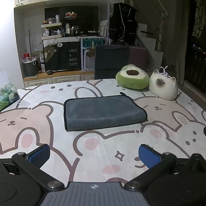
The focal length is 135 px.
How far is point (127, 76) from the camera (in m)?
0.65
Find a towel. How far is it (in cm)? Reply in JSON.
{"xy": [103, 113], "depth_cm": 50.0}
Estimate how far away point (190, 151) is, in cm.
36.6
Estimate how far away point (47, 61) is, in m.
2.04
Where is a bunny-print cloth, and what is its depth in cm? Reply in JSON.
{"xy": [22, 126], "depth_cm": 44.8}
